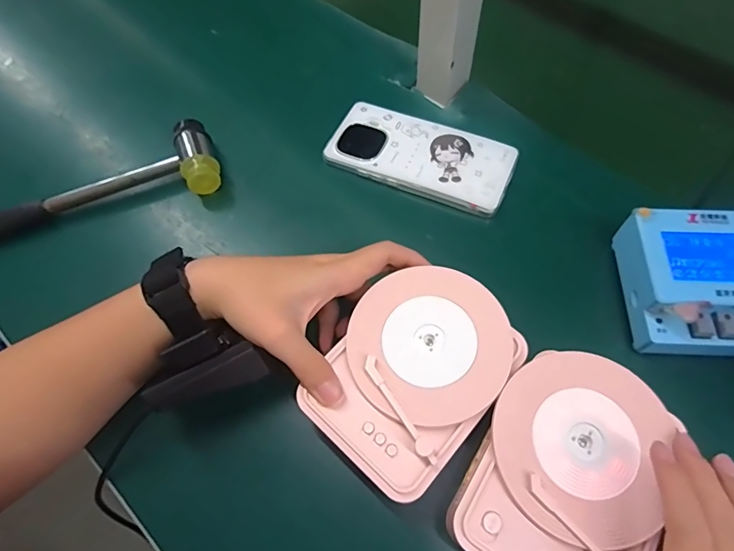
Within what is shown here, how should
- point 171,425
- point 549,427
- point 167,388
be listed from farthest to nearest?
point 171,425, point 167,388, point 549,427

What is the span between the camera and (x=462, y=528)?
0.230 m

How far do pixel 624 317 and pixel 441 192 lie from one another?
0.573 feet

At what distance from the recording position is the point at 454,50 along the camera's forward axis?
378 mm

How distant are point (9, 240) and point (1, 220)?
0.018 meters

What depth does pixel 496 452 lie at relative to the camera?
0.239 m

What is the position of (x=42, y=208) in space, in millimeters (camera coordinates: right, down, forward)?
(-267, -56, 386)

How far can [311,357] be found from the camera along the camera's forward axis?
10.18 inches

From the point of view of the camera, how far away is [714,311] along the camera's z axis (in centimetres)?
27.8

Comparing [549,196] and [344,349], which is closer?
[344,349]

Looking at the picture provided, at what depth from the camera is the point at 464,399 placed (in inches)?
9.93

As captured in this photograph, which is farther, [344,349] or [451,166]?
[451,166]

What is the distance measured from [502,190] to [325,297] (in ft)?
0.620

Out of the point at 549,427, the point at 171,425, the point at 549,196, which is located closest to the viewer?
the point at 549,427

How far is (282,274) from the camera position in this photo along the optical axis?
274 millimetres

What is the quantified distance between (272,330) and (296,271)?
4.1cm

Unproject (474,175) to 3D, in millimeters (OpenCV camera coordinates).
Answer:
(94, -87, 373)

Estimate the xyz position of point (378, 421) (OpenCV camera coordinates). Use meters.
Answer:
(0.007, 0.086, 0.257)

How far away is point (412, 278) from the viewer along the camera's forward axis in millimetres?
291

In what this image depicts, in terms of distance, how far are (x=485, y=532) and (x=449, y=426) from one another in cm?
5.6

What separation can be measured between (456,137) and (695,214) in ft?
0.658

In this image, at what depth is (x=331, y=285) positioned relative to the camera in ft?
0.912

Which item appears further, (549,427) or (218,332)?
(218,332)
